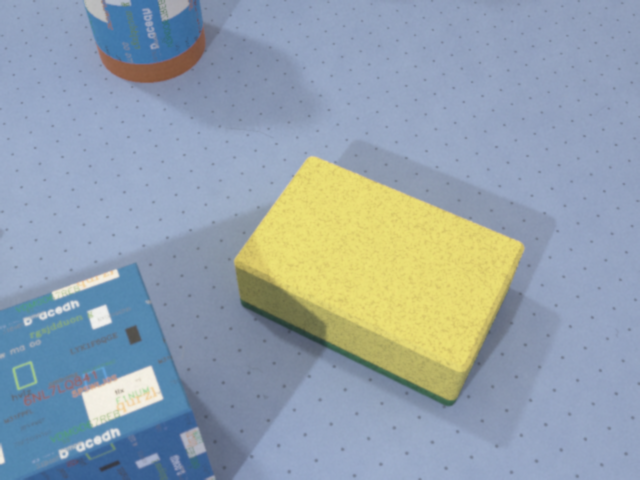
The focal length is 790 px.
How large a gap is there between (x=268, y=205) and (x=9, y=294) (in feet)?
0.443

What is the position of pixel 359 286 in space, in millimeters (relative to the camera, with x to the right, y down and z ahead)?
(17, 20, 342)

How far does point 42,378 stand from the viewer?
10.22 inches

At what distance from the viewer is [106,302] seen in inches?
10.86

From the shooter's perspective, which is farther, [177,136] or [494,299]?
[177,136]

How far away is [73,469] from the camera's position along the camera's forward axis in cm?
25.1

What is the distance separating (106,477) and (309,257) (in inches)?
5.09

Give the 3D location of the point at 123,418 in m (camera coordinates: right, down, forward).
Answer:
(-0.062, 0.057, 0.252)

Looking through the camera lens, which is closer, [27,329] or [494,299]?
[27,329]

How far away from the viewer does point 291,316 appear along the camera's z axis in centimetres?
36.0

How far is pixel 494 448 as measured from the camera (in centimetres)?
34.1

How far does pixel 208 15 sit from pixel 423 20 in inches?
5.33

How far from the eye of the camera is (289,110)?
17.84 inches

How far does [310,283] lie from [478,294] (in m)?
0.072

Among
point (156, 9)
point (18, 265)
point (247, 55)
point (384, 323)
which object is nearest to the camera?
point (384, 323)

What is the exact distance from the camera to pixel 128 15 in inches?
16.70

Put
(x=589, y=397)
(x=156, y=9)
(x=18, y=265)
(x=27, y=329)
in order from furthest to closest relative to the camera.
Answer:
1. (x=156, y=9)
2. (x=18, y=265)
3. (x=589, y=397)
4. (x=27, y=329)

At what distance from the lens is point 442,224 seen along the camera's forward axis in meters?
0.360

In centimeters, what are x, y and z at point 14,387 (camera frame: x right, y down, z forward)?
(-9.9, 4.8, 25.8)

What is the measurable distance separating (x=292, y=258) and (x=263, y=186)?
8.3 cm

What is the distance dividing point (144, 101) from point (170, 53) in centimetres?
3.1

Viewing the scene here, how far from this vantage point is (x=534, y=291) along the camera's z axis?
38.6 cm
